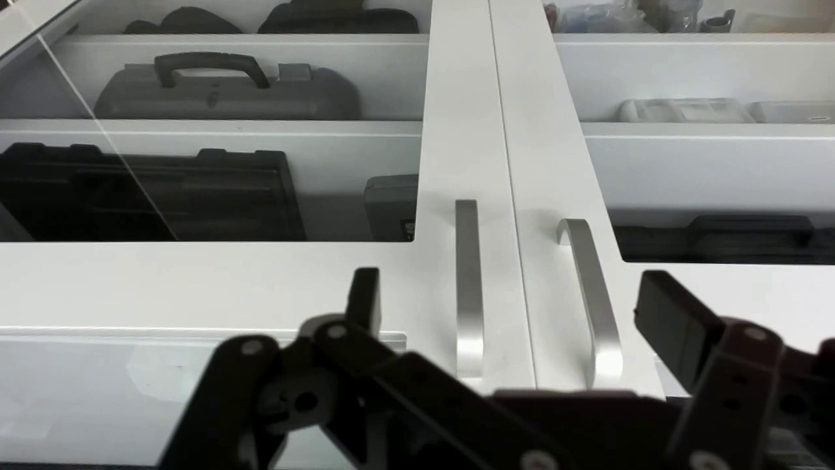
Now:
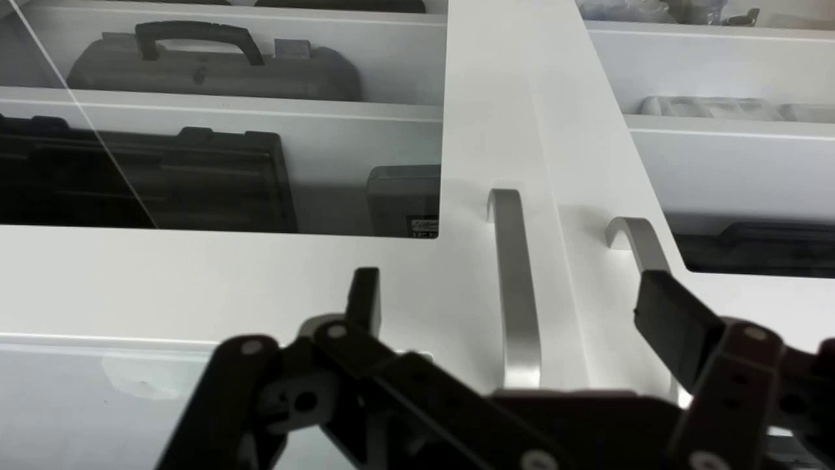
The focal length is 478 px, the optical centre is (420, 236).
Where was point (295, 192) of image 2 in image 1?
[301, 203]
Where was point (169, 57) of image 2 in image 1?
[184, 84]
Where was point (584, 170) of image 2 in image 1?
[542, 178]
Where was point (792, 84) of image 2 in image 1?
[761, 83]
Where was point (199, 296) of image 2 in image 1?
[221, 294]
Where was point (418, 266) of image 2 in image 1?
[396, 265]
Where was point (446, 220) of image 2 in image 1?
[421, 226]
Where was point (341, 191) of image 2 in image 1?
[342, 200]
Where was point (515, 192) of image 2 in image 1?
[474, 202]
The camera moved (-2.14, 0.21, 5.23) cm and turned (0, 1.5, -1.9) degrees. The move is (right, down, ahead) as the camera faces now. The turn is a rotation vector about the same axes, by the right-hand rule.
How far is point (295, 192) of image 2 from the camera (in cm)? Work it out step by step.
Match in image 1: (301, 203)
Lens distortion: small
Corrected for the turn = (301, 203) rotated by (0, -1.5, 1.9) degrees = (289, 199)
Disparity in y = 199 - 192 = 7 px, too small to triangulate
Depth ≈ 50.0 cm
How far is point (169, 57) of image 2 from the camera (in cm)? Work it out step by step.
Match in image 1: (184, 84)
Lens distortion: small
Corrected for the turn = (184, 84) rotated by (0, -1.5, 1.9) degrees = (174, 74)
Disparity in y = 74 - 57 = 17 px
Pixels from centre = 74 - 236 = -162 px
Depth = (focal length * move down - pixels from centre * move ahead) / disparity = (478 * 0.21 - (-162) * 5.23) / 17 = (100.38 - (-847.26)) / 17 = 947.64 / 17 = 55.7 cm
